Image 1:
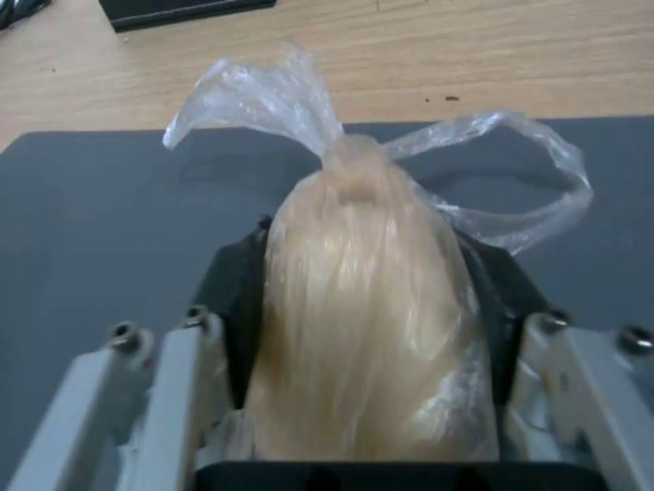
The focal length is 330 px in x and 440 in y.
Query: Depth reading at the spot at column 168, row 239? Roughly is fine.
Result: 0.17 m
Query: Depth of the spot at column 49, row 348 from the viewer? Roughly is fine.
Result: 0.16 m
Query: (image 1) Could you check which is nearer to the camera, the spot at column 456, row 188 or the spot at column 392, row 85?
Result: the spot at column 456, row 188
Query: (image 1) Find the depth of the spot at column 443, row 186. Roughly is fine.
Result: 0.15 m
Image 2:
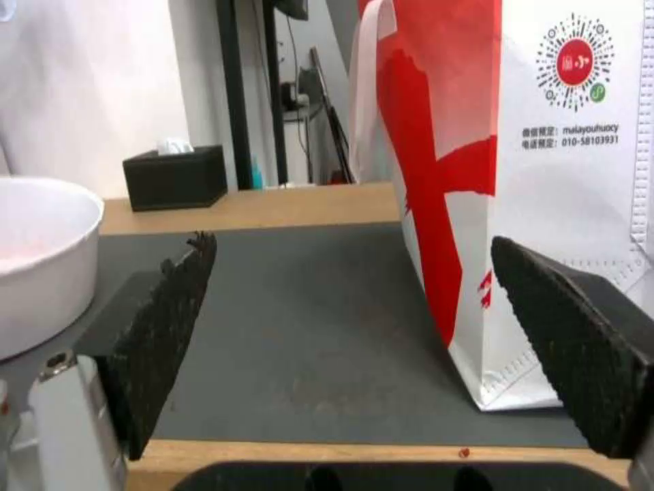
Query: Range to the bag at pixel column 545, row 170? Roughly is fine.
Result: 0.22 m
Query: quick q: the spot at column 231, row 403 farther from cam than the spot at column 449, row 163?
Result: yes
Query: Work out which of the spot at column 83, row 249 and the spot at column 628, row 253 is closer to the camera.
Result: the spot at column 628, row 253
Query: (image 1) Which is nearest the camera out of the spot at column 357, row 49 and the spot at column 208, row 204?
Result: the spot at column 208, row 204
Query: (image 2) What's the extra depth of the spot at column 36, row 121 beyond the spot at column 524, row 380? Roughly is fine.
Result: 0.65 m
